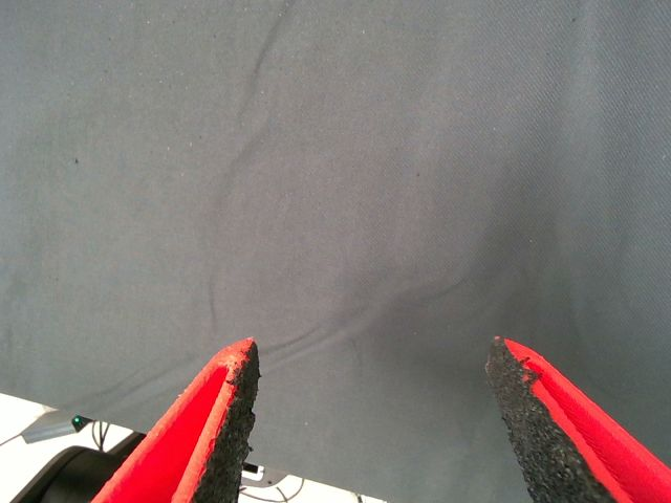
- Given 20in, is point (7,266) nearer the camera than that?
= Yes
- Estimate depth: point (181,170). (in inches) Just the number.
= 7
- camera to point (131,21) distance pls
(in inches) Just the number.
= 7
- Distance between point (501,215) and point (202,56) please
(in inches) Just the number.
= 6
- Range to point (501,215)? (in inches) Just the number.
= 7
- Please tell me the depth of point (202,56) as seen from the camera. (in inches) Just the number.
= 7
